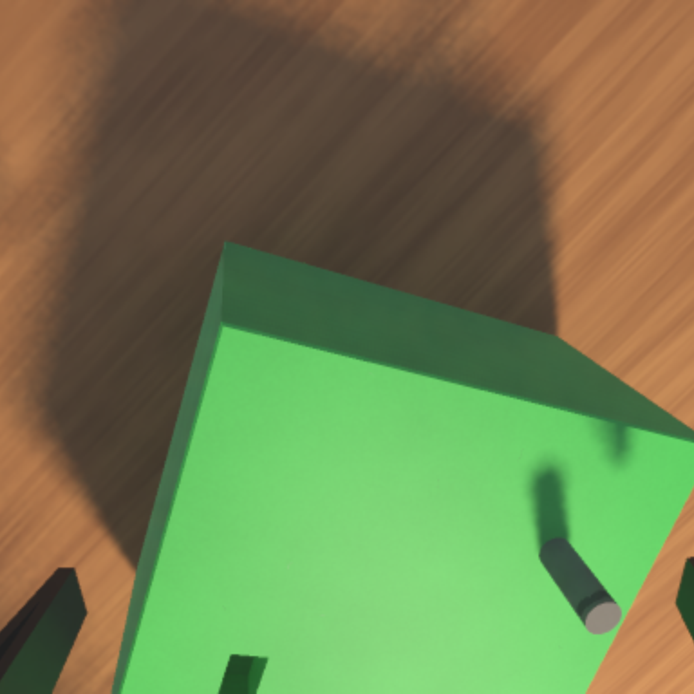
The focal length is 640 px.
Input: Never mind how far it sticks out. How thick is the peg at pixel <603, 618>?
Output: 0.7 cm
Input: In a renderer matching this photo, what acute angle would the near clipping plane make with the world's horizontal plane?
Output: 22°
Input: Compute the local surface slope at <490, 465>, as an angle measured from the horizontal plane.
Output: 0°
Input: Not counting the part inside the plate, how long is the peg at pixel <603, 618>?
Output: 1.9 cm
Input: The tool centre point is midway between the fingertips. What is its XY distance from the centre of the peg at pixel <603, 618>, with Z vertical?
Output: 3.8 cm
